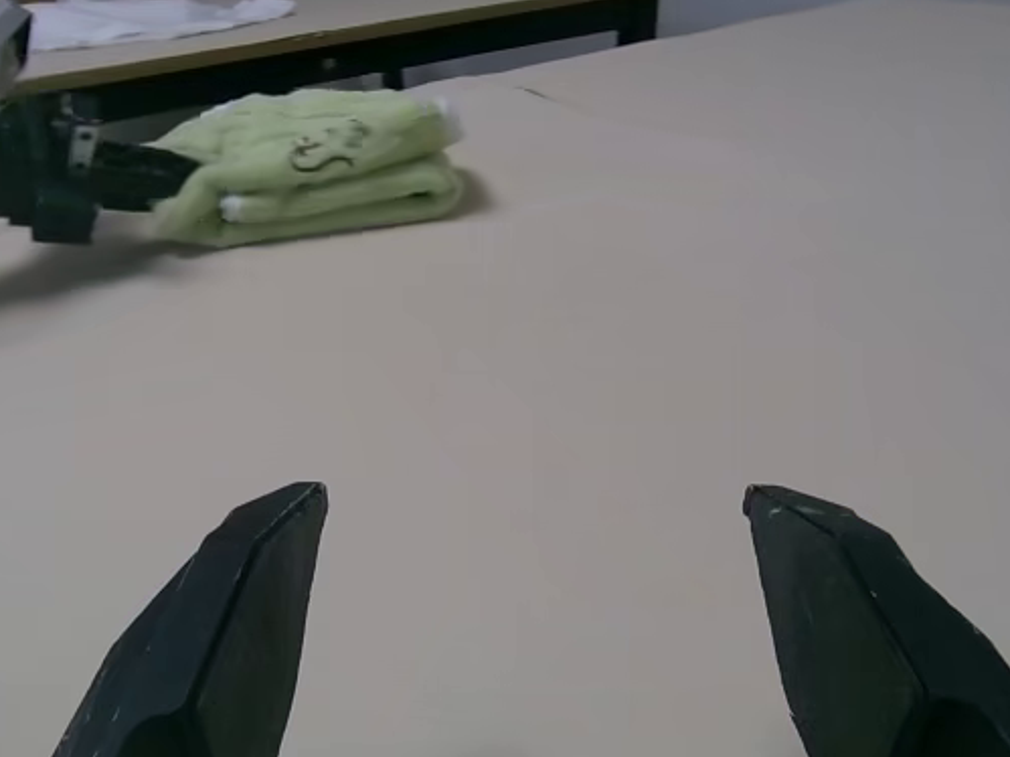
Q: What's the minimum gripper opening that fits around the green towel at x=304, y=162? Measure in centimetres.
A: ~13.7 centimetres
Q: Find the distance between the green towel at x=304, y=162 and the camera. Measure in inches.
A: ~16.5 inches
